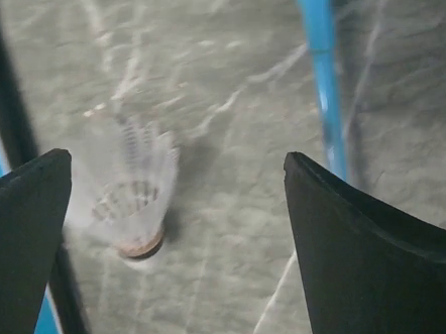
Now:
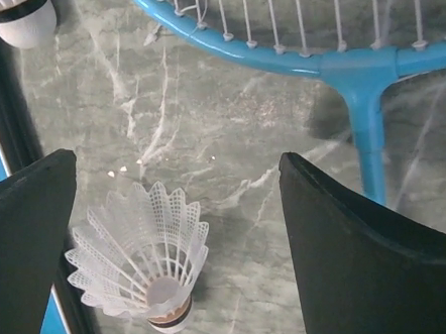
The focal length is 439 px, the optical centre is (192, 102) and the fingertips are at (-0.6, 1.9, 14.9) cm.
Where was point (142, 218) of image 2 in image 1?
[117, 156]
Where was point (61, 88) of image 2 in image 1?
[41, 27]
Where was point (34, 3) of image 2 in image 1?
out of view
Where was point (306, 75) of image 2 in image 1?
out of view
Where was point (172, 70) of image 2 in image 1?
out of view
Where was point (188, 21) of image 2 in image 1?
out of view
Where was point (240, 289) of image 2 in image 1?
[210, 223]
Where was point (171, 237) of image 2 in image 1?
[143, 174]
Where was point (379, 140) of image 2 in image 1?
[332, 47]
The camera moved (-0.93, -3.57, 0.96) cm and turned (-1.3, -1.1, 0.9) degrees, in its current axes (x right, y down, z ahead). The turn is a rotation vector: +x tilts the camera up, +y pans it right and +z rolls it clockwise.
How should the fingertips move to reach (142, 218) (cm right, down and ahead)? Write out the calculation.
In image 1: (117, 156)
Lens distortion: small
Corrected for the turn = (117, 156) rotated by (1.3, 1.1, -0.9) degrees = (127, 147)
Disparity in y = 147 − 218 = -71 px
Pixels from centre = 147 − 102 = 45 px
Depth = (focal length × move down − pixels from centre × move ahead) ÷ disparity = (439 × (-3.57) − 45 × 0.96) ÷ (-71) = (-1567.23 − 43.2) ÷ (-71) = -1610.43 ÷ (-71) = 22.7 cm
Right of the camera = (x − centre x) × depth ÷ focal length = (142 − 192) × 22.7 ÷ 439 = -2.6 cm
Down from the camera = (y − centre y) × depth ÷ focal length = (218 − 102) × 22.7 ÷ 439 = 6.0 cm
From the fingertips = (right, down, depth) − fingertips = (-2.6, 6.0, 22.7) − (-0.6, 1.9, 14.9) = (-2.0, 4.1, 7.8) cm
Between the fingers? no
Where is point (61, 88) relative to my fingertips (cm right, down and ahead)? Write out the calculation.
In image 1: (41, 27)
Lens distortion: small
Corrected for the turn = (41, 27) rotated by (1.3, 1.1, -0.9) degrees = (49, 20)
Disparity in y = 20 − 88 = -68 px
Pixels from centre = 20 − 102 = -82 px
Depth = (focal length × move down − pixels from centre × move ahead) ÷ disparity = (439 × (-3.57) − (-82) × 0.96) ÷ (-68) = (-1567.23 − (-78.72)) ÷ (-68) = -1488.51 ÷ (-68) = 21.9 cm
Right of the camera = (x − centre x) × depth ÷ focal length = (61 − 192) × 21.9 ÷ 439 = -6.5 cm
Down from the camera = (y − centre y) × depth ÷ focal length = (88 − 102) × 21.9 ÷ 439 = -0.7 cm
From the fingertips = (right, down, depth) − fingertips = (-6.5, -0.7, 21.9) − (-0.6, 1.9, 14.9) = (-5.9, -2.6, 7.0) cm
Between the fingers? no
